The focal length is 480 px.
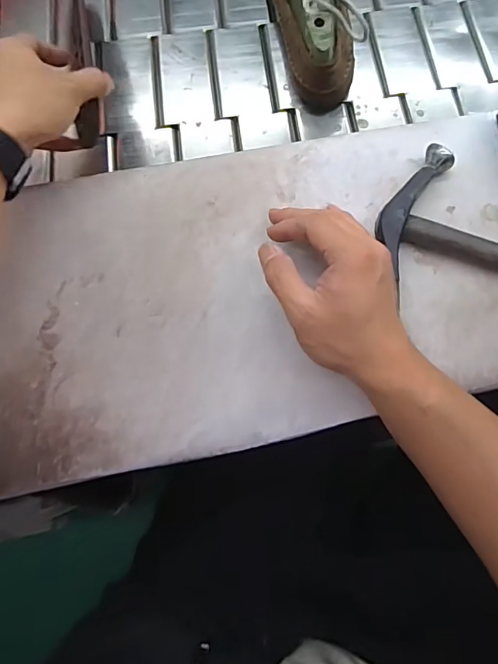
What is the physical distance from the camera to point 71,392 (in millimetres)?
418

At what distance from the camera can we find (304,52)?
1.434 ft

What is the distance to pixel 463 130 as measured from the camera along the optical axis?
1.339 feet

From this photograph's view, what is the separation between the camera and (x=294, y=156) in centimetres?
42.8

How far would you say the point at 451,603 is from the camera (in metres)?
0.50

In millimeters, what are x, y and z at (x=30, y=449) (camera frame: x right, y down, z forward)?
(-155, 78, 416)

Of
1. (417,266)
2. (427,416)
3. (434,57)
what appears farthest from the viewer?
(434,57)

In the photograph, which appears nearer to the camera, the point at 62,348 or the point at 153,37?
the point at 62,348

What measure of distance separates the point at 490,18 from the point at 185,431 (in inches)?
22.68

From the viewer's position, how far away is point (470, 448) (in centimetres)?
32.7

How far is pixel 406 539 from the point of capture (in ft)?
1.71

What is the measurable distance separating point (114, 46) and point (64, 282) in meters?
0.30

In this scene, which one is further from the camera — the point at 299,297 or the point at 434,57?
the point at 434,57

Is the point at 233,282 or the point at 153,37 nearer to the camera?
the point at 233,282

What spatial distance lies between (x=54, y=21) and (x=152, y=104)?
17.5cm

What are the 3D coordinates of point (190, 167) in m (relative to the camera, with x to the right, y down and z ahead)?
(-0.055, -0.156, 0.443)

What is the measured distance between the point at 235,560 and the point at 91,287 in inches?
12.00

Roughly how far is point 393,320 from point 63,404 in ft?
0.85

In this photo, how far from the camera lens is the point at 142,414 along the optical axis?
0.41m

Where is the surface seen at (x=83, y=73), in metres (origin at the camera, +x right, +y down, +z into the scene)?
(-0.136, -0.213, 0.385)

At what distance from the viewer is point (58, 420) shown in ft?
1.37

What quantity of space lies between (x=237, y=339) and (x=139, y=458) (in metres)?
0.11

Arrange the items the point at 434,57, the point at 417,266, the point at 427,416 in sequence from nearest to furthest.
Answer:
the point at 427,416 < the point at 417,266 < the point at 434,57
